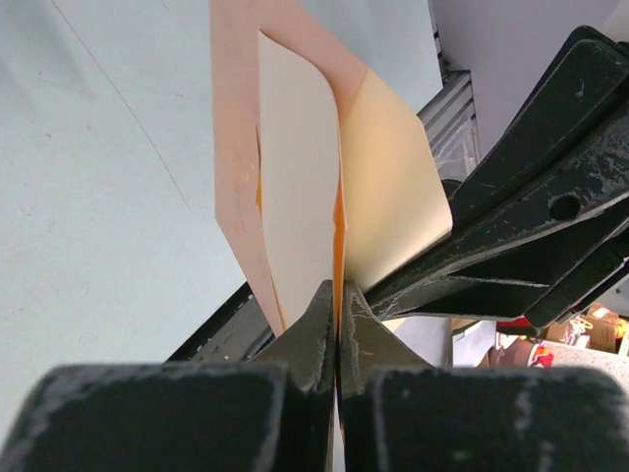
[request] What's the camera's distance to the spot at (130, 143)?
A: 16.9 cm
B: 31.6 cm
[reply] B: 31.6 cm
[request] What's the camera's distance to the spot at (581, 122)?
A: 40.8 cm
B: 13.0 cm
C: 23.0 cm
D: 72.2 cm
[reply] B: 13.0 cm
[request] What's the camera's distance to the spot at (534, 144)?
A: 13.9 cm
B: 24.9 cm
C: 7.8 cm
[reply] A: 13.9 cm
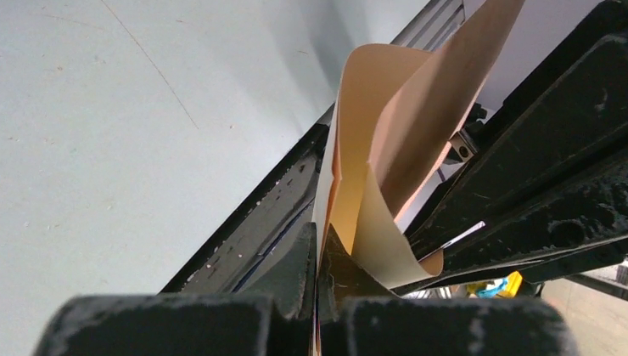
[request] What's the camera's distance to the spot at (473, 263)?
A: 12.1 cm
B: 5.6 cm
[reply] A: 12.1 cm
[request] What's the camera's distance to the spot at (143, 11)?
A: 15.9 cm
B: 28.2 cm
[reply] B: 28.2 cm
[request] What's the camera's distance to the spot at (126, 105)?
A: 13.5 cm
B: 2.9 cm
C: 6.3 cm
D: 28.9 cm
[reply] D: 28.9 cm
